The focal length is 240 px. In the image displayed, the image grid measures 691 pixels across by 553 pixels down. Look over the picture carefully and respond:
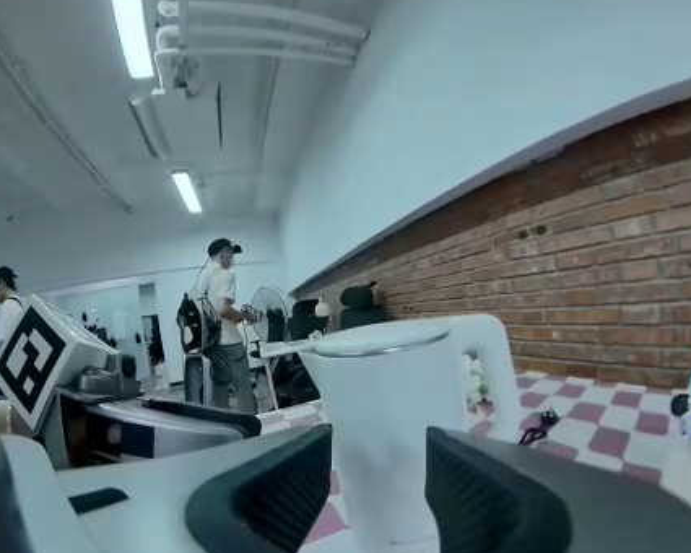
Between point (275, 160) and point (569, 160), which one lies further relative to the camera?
point (275, 160)

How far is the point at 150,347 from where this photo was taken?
382.1cm

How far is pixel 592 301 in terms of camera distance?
508 mm

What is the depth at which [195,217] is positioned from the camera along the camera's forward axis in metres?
4.19

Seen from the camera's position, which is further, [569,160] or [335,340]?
[569,160]

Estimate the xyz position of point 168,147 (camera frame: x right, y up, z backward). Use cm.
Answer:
(-186.2, 138.8, -222.2)

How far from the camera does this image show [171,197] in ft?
12.57

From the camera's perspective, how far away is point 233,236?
14.336 feet

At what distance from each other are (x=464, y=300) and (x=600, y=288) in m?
0.56

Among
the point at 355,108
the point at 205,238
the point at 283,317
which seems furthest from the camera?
the point at 205,238

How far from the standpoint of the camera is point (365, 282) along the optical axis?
190.3 cm

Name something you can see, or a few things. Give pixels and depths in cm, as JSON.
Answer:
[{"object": "kettle", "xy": [395, 422], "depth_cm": 16.5}]

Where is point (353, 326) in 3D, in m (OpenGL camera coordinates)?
(0.052, -0.331, -1.619)

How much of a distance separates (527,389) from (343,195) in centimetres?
166.7

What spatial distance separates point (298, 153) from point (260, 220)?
1868 millimetres

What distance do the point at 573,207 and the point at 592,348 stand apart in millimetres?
436

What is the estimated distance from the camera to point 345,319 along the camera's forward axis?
5.632 feet

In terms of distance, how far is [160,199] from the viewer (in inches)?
149.61
